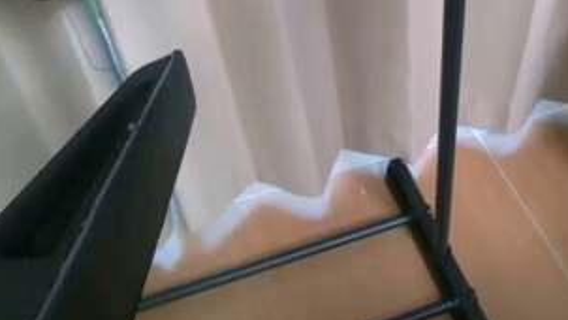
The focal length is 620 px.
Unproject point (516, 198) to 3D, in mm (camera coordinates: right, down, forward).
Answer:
(403, 68, 1038)

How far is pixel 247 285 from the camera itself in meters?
1.010

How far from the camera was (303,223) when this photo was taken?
1.078 metres

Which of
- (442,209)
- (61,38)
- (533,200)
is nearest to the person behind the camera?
(61,38)

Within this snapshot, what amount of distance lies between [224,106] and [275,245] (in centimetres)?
26.0

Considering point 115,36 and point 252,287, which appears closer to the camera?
point 115,36

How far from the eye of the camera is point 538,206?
3.342 feet

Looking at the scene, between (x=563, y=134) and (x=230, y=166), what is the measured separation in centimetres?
62.4

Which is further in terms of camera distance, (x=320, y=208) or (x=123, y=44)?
(x=320, y=208)

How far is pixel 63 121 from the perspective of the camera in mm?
887

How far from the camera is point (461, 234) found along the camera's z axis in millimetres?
1011

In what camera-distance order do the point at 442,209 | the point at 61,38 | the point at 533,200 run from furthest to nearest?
the point at 533,200, the point at 442,209, the point at 61,38

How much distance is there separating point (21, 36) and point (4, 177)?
0.673ft

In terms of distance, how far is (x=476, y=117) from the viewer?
1.100 m

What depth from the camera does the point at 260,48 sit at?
2.749 ft

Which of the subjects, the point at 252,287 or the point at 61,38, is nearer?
the point at 61,38

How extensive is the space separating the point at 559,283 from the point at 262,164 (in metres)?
0.511

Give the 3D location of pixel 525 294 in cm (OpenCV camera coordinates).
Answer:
(36.8, 20.6, 92.0)

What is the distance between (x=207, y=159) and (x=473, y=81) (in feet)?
1.535

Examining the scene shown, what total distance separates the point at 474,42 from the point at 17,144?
27.39 inches

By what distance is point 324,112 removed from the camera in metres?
0.989

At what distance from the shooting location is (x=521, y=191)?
3.430 feet

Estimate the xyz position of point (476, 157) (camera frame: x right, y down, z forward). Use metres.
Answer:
(0.358, -0.005, 1.114)
